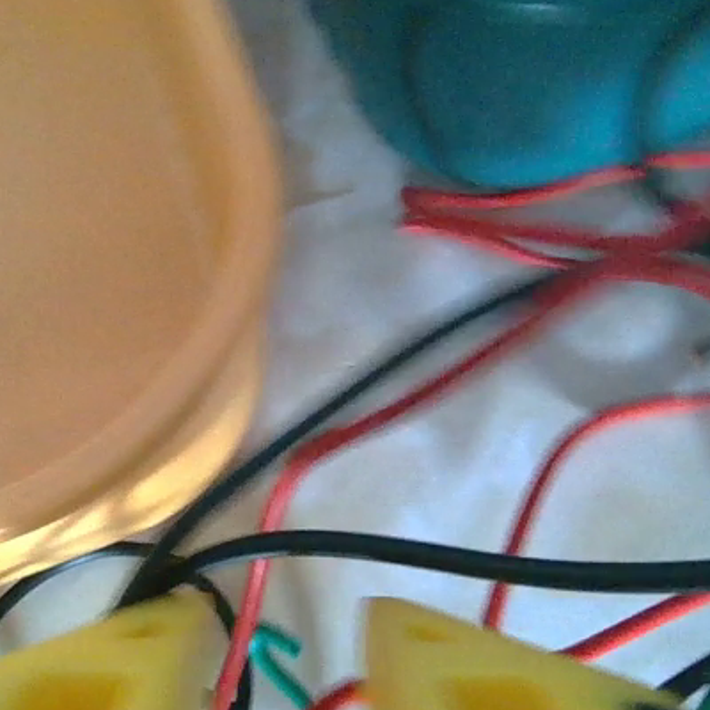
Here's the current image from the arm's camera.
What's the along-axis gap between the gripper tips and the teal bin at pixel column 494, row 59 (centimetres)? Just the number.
6.6

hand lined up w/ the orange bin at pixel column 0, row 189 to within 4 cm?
no

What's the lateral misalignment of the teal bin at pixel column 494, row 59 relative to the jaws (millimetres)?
right by 37

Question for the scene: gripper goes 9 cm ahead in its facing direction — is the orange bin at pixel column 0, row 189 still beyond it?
yes

